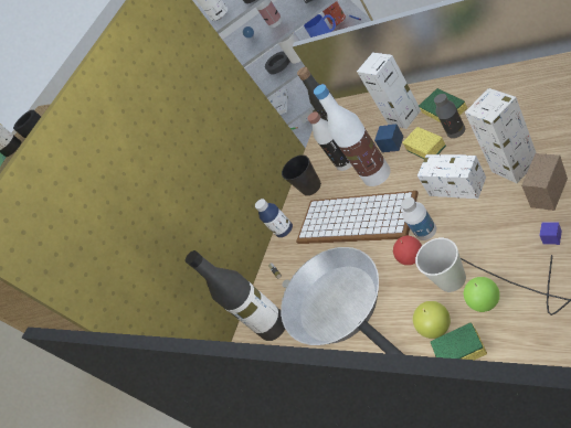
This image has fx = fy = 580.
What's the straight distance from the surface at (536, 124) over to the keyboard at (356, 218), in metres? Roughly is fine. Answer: 0.5 m.
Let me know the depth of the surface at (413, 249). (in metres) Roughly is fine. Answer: 1.2 m.
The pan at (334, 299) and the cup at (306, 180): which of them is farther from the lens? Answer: The cup.
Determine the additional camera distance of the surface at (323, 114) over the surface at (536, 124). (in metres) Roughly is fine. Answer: 0.3 m.
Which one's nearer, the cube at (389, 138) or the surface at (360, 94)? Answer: The cube at (389, 138).
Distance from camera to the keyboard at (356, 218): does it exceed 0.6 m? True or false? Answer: True.
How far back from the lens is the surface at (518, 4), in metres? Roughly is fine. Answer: 1.3 m.
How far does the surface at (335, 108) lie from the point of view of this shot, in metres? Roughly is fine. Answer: 1.3 m.
